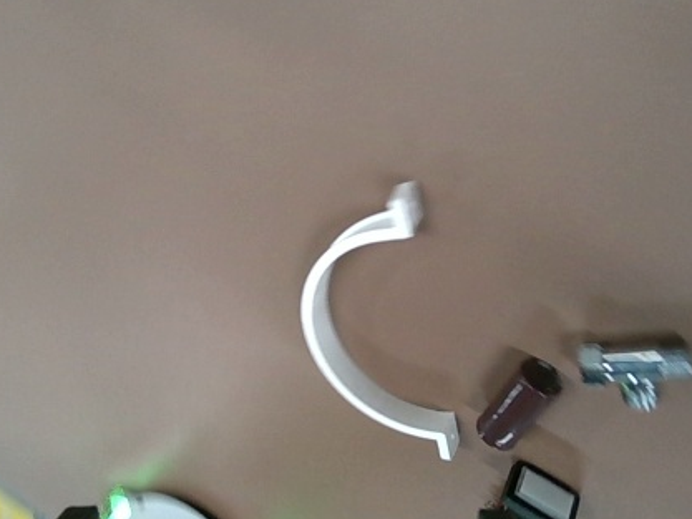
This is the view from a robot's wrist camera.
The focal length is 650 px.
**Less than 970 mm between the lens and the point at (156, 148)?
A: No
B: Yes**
B

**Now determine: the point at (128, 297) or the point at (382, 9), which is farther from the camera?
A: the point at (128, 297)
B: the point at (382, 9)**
A

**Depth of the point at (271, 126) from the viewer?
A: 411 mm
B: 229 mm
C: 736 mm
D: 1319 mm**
A

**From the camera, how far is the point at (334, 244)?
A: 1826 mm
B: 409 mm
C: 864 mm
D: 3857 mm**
B

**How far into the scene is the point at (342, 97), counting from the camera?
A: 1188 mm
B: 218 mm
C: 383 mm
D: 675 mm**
C

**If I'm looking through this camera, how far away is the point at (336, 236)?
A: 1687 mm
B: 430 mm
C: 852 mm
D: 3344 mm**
B

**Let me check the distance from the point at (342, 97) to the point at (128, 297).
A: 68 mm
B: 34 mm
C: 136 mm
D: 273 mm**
D

